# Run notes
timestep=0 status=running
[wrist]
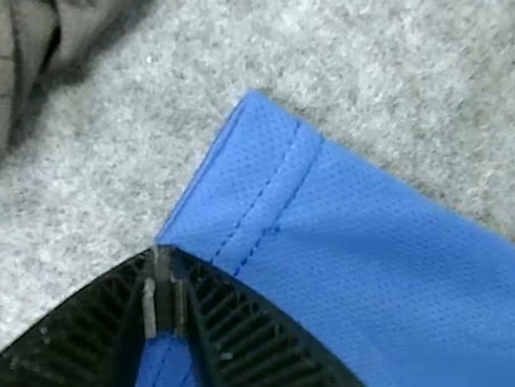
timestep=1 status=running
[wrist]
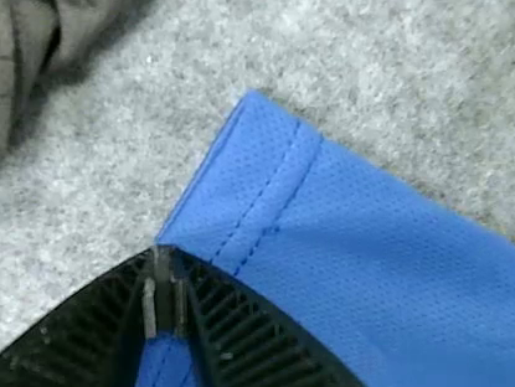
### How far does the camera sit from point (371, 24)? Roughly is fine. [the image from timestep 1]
Around 12 centimetres

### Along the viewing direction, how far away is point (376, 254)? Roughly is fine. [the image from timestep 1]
Around 13 centimetres

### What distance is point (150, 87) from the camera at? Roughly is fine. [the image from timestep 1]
Around 12 centimetres

